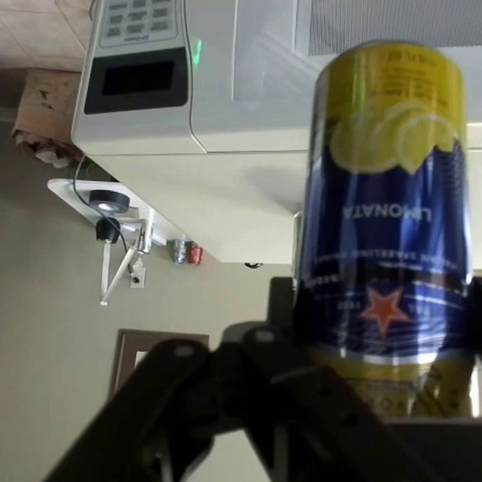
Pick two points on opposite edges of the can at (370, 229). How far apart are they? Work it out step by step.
True size ≈ 5.0 cm
Endpoints: (302, 229), (468, 229)
Size in pixels = 468 - 302 = 166 px
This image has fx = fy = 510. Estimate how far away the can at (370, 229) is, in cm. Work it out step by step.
Depth = focal length × true size / size in pixels = 510 × 5.0 / 166 = 15.4 cm
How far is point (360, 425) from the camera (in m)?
0.09
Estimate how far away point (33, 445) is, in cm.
236.7
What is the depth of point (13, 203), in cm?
268.6
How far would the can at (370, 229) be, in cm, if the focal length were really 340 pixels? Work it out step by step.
Depth = focal length × true size / size in pixels = 340 × 5.0 / 166 = 10.2 cm
